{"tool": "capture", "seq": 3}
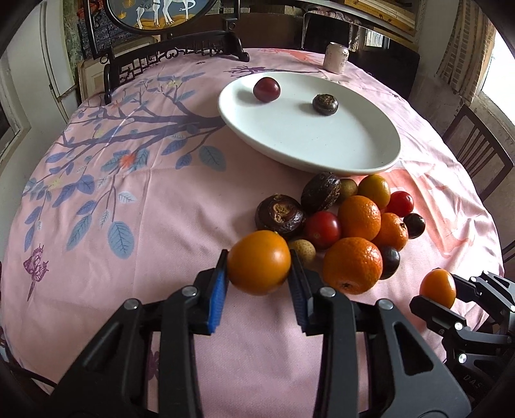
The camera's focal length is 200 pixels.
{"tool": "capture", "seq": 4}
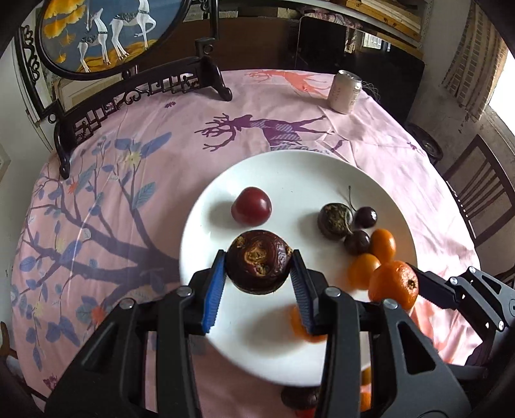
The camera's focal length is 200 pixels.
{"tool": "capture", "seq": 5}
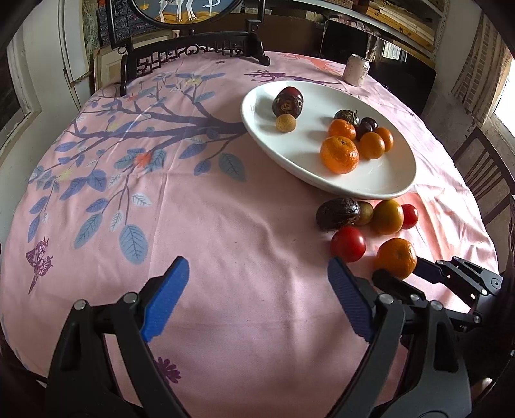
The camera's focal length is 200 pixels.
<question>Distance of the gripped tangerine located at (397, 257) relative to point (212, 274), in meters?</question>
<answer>approximately 0.158m</answer>
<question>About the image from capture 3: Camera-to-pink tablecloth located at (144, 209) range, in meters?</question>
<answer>approximately 0.166m</answer>
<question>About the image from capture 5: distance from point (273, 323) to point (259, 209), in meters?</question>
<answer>approximately 0.101m</answer>
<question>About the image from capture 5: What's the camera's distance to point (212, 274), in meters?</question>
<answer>approximately 0.145m</answer>
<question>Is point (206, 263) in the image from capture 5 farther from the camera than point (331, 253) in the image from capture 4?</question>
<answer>no</answer>
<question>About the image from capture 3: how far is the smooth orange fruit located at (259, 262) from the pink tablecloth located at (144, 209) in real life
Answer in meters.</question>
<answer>approximately 0.131m</answer>
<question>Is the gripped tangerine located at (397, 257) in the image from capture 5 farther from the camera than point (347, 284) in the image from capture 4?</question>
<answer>no</answer>
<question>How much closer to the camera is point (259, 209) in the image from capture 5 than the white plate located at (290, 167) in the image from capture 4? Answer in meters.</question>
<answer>0.060m</answer>
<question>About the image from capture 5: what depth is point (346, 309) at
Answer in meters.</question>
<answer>approximately 0.083m</answer>
